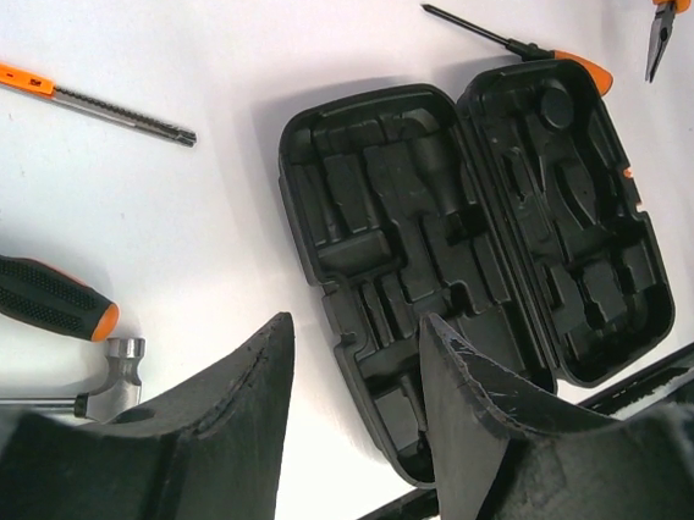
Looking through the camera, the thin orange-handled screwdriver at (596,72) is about 16.4 inches away.
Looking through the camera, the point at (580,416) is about 2.7 inches away.
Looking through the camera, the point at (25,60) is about 10.8 inches away.
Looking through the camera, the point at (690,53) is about 20.3 inches away.
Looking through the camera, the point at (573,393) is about 15.2 inches away.
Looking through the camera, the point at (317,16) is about 13.7 inches away.
